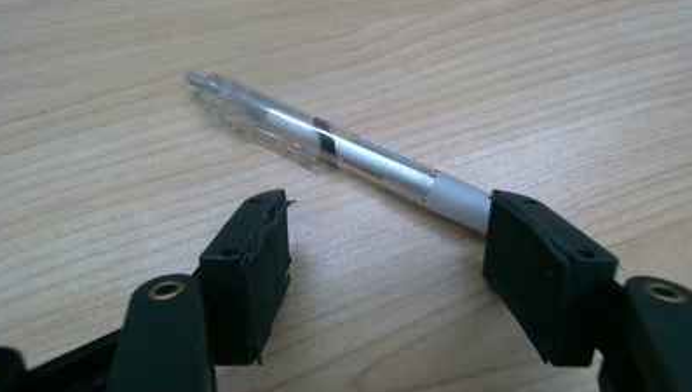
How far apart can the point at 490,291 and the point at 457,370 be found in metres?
0.023

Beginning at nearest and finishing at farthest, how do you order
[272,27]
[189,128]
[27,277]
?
[27,277], [189,128], [272,27]

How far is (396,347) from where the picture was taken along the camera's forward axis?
96 mm

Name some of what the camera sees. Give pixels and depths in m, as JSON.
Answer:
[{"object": "pen", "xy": [330, 148], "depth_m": 0.117}]

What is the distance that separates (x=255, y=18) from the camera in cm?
16.5

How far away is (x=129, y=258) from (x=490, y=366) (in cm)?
10.3

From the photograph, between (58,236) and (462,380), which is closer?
(462,380)

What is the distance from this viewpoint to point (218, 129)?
133 mm

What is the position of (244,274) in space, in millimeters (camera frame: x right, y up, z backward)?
(-17, -13, -65)

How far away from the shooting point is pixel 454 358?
9.5 centimetres

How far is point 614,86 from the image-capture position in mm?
142

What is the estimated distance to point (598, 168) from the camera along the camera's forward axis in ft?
0.404

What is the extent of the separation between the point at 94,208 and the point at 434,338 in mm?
109

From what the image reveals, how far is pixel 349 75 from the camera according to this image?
0.479ft

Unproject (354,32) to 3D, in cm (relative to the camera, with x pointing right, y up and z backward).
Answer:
(0.4, 7.0, -16.0)

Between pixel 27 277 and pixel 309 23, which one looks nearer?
pixel 27 277

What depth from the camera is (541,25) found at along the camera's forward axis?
0.530 ft

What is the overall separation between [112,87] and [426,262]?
13.3 centimetres
